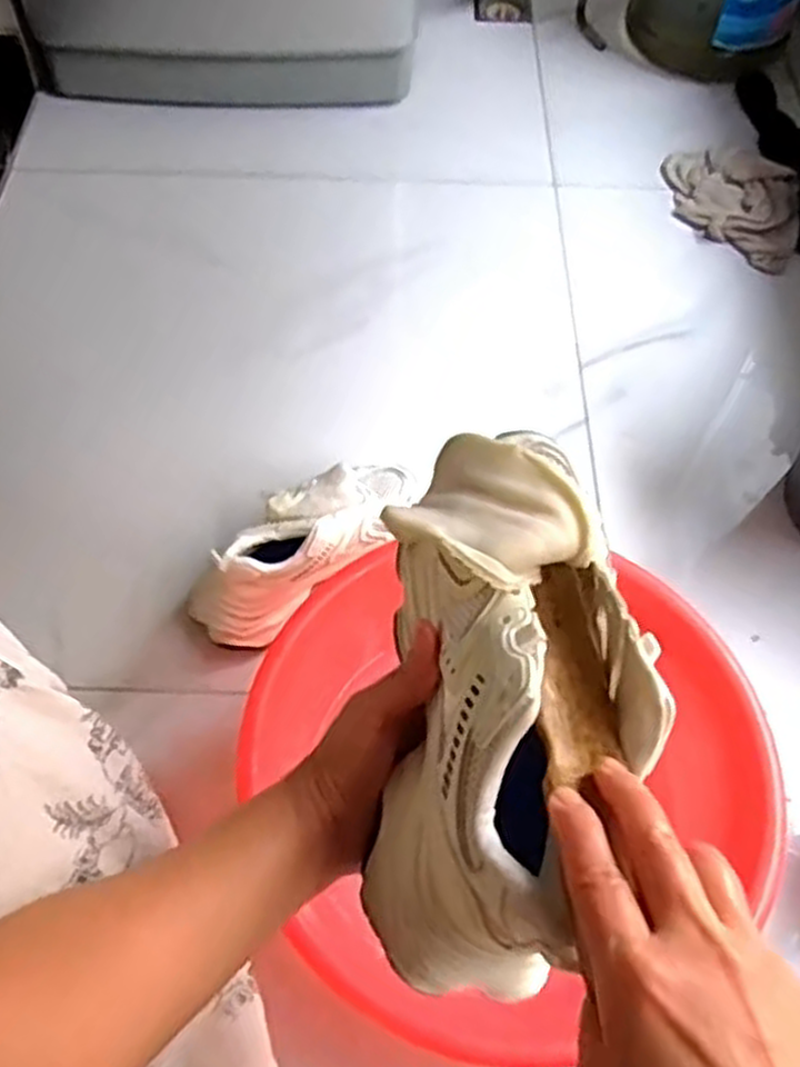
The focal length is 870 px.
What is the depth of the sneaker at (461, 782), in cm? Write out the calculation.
Edge pixels: (532, 432), (500, 1000)
True size across the view: about 25.9 cm
Size in pixels = sqrt((532 - 500)^2 + (1000 - 432)^2) = 569 px
Distance = focal length * true size / size in pixels = 870 * 25.9 / 569 = 39.6 cm
